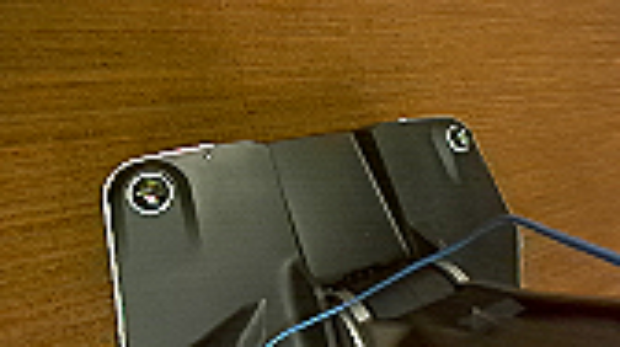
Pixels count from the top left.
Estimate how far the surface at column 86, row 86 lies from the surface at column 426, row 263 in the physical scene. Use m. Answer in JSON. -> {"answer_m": 0.767}
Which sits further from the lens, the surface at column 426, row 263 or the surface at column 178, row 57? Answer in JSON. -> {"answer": "surface at column 178, row 57"}
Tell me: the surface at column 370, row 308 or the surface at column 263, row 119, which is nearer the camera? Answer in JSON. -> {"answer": "surface at column 370, row 308"}
